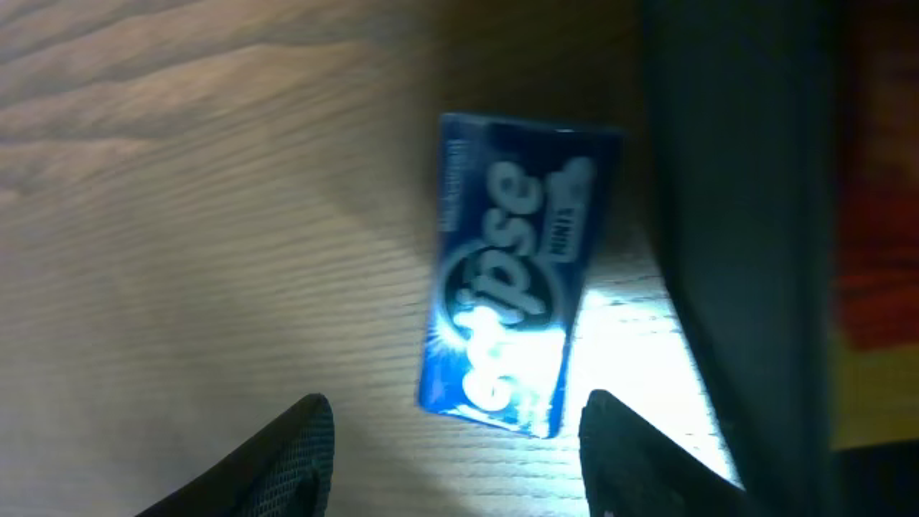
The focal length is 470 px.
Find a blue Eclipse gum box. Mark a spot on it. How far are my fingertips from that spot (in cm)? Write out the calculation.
Where the fingertips would meet: pixel (454, 427), depth ≈ 9.5 cm
Blue Eclipse gum box: pixel (527, 170), depth ≈ 9.7 cm
Forward = object depth - fingertip depth = 9.7 - 9.5 = 0.2 cm
Right of the fingertips ≈ 1.5 cm
Down from the fingertips ≈ -5.3 cm
Total distance = √(forward² + right² + down²) = √(0.2² + 1.5² + (-5.3)²) = 5.5 cm
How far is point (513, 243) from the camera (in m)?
0.10
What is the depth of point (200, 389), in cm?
18.1
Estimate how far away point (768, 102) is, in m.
0.10
